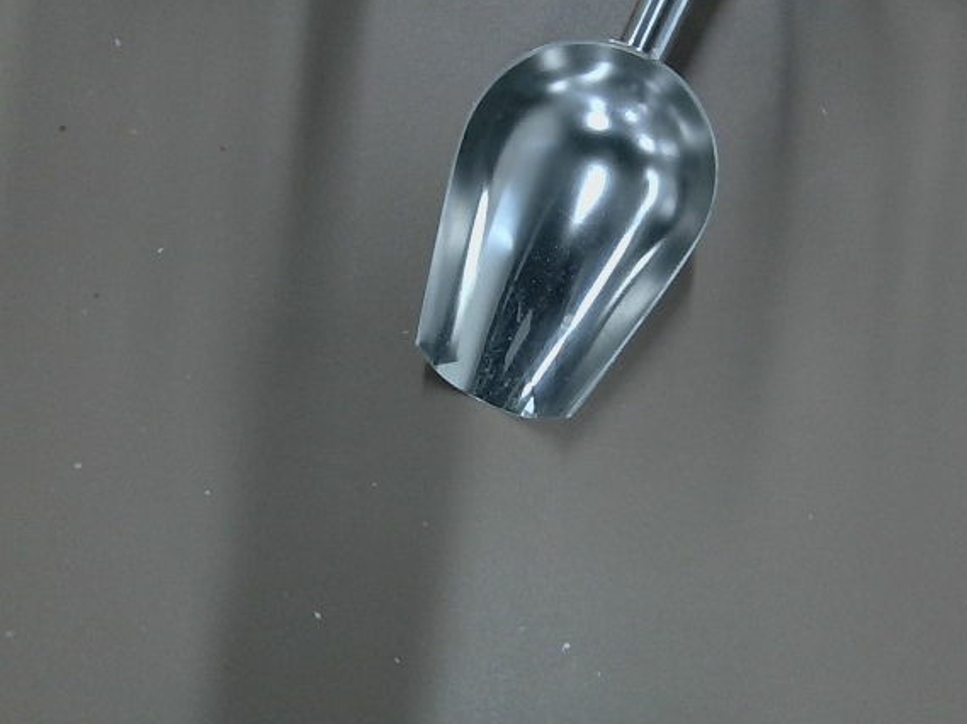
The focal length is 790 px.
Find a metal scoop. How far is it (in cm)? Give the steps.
Pixel: (580, 196)
Edges: (472, 113), (715, 190)
Apparent size = sqrt((715 - 472)**2 + (190 - 113)**2) = 255 px
True size ~ 9.5 cm
Depth = focal length * true size / apparent size = 790 * 9.5 / 255 = 29.4 cm
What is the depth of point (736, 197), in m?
0.33
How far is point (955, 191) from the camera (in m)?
0.33
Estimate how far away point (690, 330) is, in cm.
32.8
